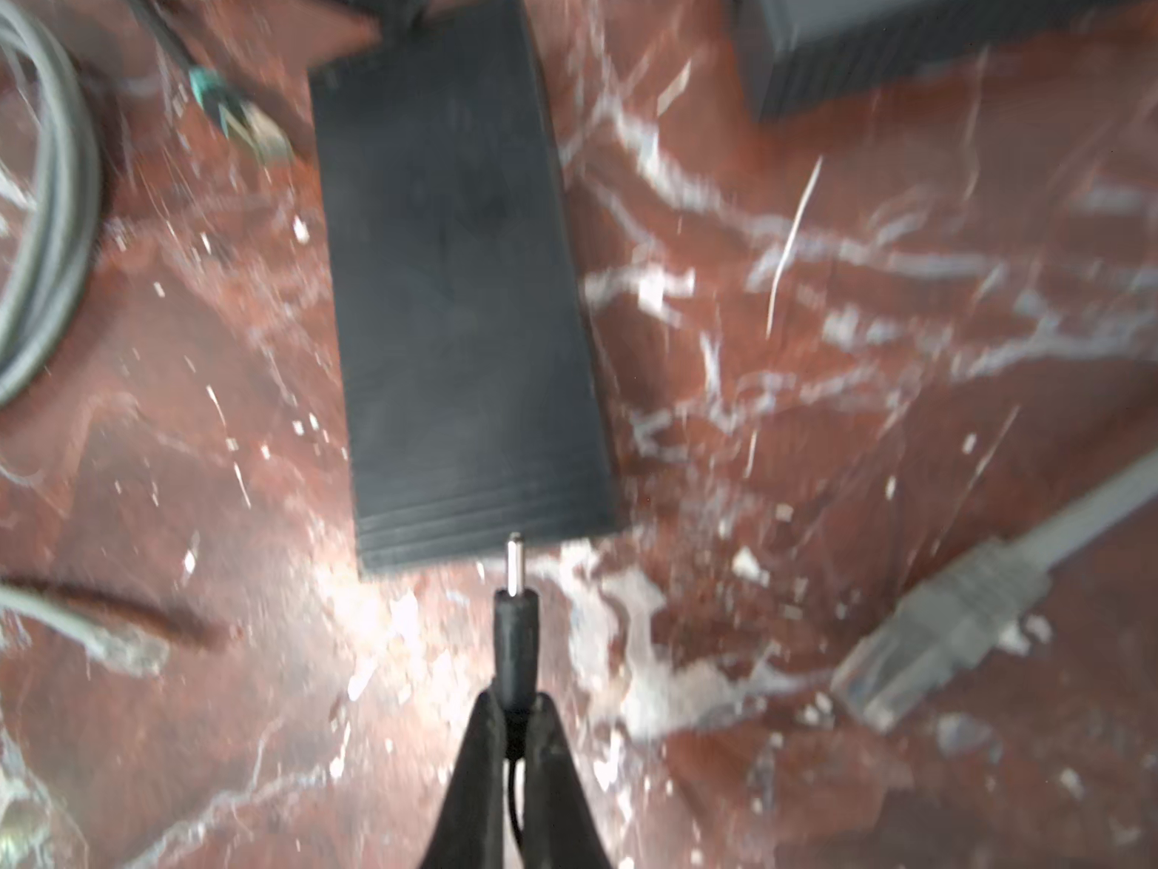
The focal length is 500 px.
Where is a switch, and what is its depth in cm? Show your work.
Location: (461, 303)
Endpoints: (405, 31), (494, 556)
Span in pixels = √((494 − 405)² + (556 − 31)²) = 532 px
True span ≈ 13.5 cm
Depth = focal length × true span ÷ span in pixels = 500 × 13.5 ÷ 532 = 12.7 cm
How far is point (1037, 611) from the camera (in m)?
0.108
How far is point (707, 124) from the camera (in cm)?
14.0
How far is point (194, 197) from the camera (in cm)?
19.3
